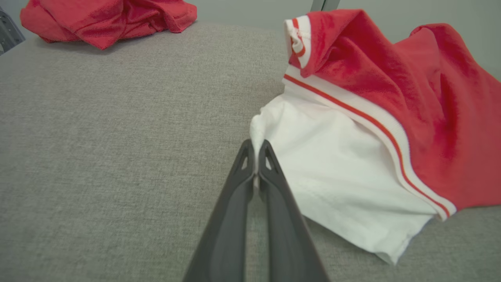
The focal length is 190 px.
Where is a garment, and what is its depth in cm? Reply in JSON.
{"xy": [415, 93], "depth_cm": 13.1}
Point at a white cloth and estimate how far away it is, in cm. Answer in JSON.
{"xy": [352, 196], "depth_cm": 11.2}
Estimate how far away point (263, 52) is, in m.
0.243
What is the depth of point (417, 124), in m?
0.129
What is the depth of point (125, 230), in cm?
10.6
